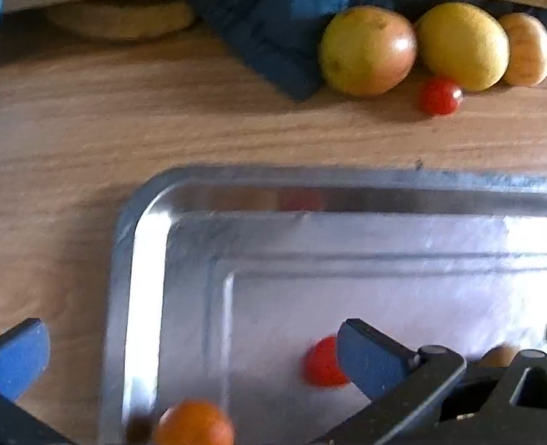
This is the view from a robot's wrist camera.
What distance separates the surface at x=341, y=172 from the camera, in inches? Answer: 8.7 inches or so.
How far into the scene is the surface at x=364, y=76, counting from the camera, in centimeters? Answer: Estimated at 23.0 centimeters.
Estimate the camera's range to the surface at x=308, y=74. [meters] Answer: The depth is 0.252 meters.
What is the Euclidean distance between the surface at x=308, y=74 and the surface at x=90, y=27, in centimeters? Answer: 13.9 centimeters or so.
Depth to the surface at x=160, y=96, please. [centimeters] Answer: 24.9 centimeters, roughly.
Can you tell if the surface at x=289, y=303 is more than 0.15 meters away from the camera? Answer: yep
